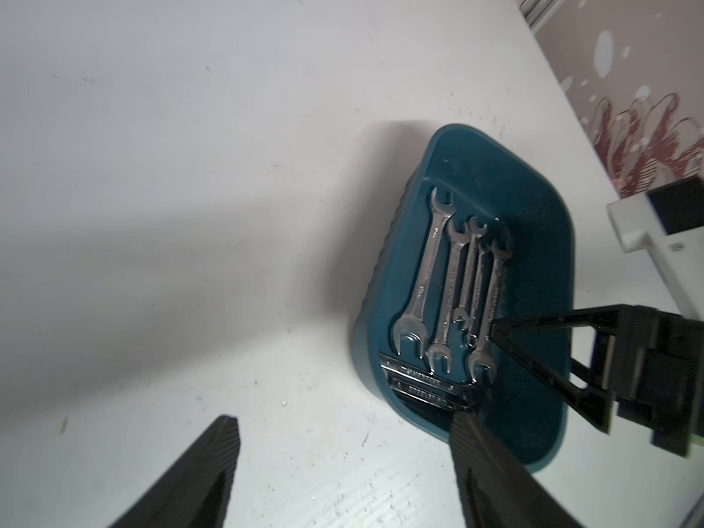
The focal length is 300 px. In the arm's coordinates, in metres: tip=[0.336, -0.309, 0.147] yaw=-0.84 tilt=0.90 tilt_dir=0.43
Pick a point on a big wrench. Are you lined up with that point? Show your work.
Big wrench: pixel (479, 358)
Where the gripper would land if lowered vertically: (283, 402)
Offset right in the picture ≈ 0.175 m
Offset up in the picture ≈ 0.031 m
Picture right, in the arm's axes = (cos(yaw), sin(yaw)) = (cos(-0.84), sin(-0.84)) = (0.667, -0.745)
Picture up, in the arm's axes = (-sin(yaw), cos(yaw)) = (0.745, 0.667)
Move = offset right × picture right + offset up × picture up = 0.175 × (0.667, -0.745) + 0.031 × (0.745, 0.667) = (0.140, -0.110) m
New position = tip + move = (0.336, -0.309) + (0.140, -0.110) = (0.476, -0.419) m
Distance to move = √(0.140² + (-0.110)²) = 0.178 m
Lined up (within 0.02 m)? 0.178 ≥ 0.02, so no
